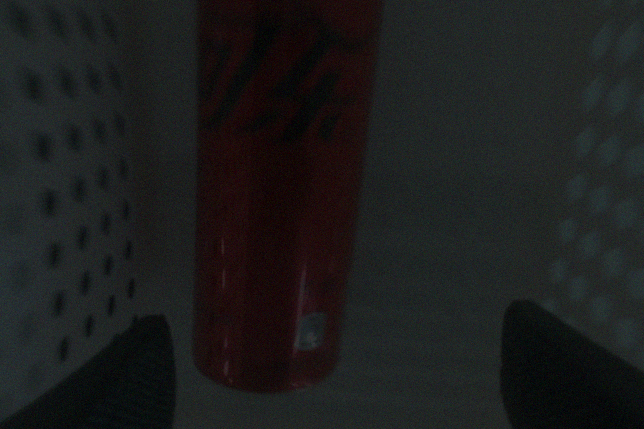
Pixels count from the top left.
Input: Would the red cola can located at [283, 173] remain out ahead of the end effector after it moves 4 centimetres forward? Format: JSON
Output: {"value": true}
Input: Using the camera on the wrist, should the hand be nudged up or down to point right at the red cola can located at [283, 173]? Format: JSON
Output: {"value": "up"}
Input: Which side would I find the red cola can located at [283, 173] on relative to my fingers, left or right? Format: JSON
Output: {"value": "left"}
